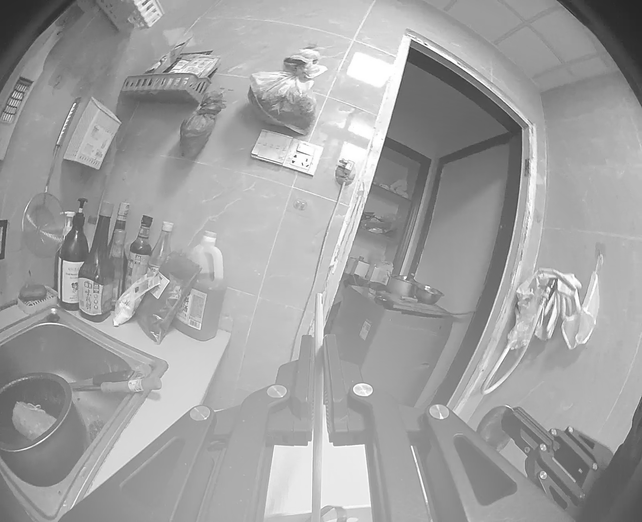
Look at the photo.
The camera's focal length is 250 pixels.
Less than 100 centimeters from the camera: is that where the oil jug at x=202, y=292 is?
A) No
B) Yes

B) Yes

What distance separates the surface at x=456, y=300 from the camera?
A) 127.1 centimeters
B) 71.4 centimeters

A) 127.1 centimeters

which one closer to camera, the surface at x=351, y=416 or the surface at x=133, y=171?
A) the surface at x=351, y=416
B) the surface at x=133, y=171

A) the surface at x=351, y=416

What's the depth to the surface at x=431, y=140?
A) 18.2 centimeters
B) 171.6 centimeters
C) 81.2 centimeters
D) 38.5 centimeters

B) 171.6 centimeters

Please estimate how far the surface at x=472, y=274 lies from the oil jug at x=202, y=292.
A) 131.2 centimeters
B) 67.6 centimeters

A) 131.2 centimeters

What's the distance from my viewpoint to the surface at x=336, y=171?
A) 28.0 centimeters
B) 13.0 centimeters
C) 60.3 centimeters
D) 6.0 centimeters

C) 60.3 centimeters

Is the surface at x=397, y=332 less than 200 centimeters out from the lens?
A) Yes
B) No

A) Yes

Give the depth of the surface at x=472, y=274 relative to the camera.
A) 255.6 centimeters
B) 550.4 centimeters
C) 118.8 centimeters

C) 118.8 centimeters

